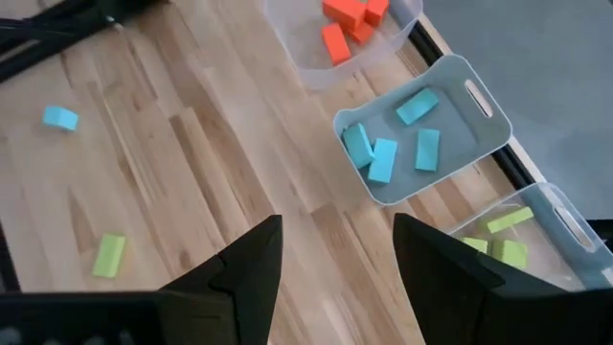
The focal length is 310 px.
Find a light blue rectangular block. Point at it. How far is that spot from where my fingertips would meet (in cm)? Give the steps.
Where the fingertips would meet: at (342, 226), depth ≈ 10.9 cm
Light blue rectangular block: at (428, 135), depth ≈ 45.1 cm
Forward = object depth − fingertip depth = 45.1 − 10.9 = 34.2 cm
Right of the fingertips ≈ 15.9 cm
Down from the fingertips ≈ -7.4 cm
Distance = √(forward² + right² + down²) = √(34.2² + 15.9² + (-7.4)²) = 38.4 cm
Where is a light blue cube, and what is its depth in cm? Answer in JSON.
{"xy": [60, 118], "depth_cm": 48.8}
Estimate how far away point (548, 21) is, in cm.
143.3
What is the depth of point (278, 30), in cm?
52.7
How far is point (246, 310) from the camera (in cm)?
6.7
